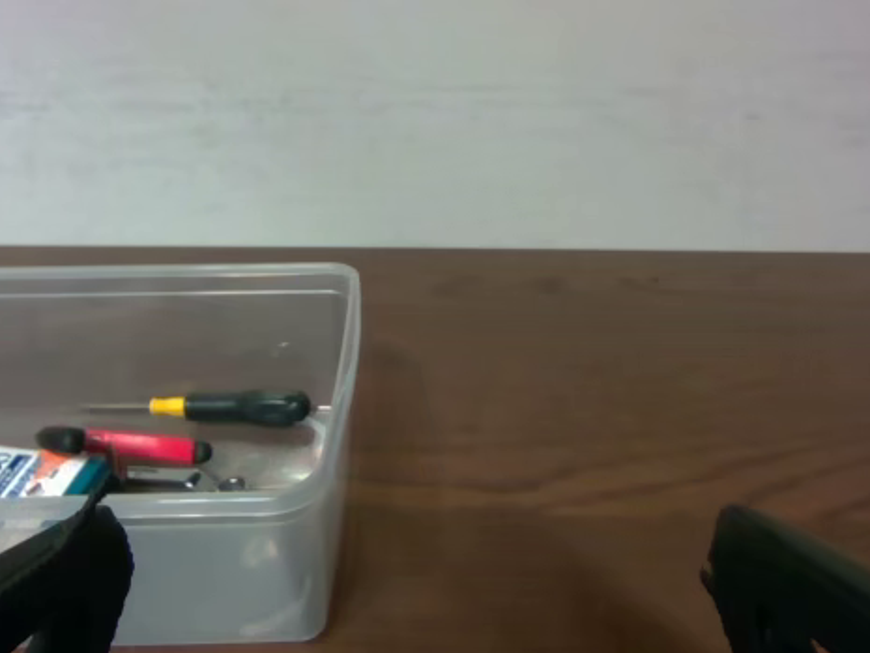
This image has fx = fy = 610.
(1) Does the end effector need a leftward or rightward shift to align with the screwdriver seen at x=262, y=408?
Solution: Going by the photo, left.
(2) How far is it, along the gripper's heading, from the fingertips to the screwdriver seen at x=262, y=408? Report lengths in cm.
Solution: 24.6 cm ahead.
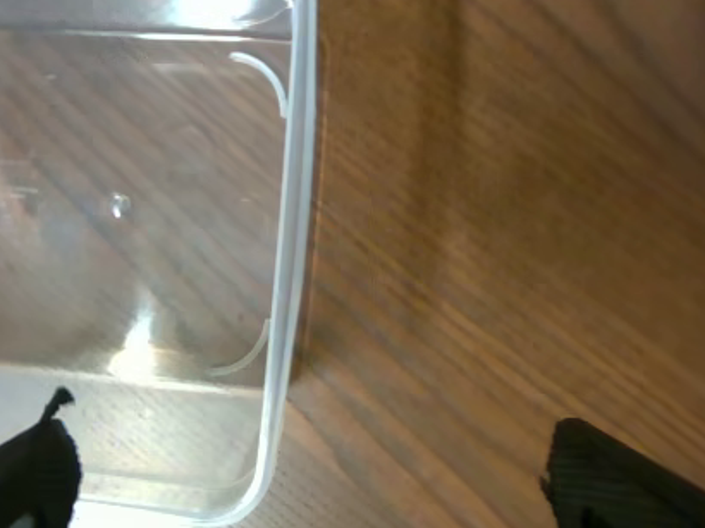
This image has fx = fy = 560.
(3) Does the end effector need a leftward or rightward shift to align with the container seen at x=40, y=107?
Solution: Going by the photo, left.
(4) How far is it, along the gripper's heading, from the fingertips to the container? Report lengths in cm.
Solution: 19.9 cm ahead.
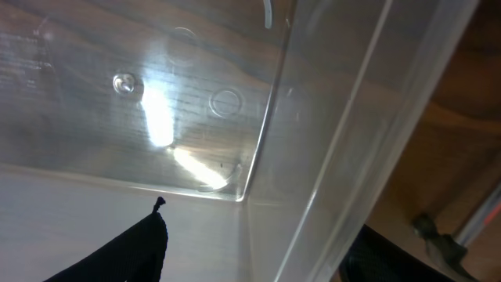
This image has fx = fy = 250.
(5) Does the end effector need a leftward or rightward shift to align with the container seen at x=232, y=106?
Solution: Going by the photo, left.
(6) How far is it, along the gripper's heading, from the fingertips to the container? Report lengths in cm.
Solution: 7.9 cm ahead.
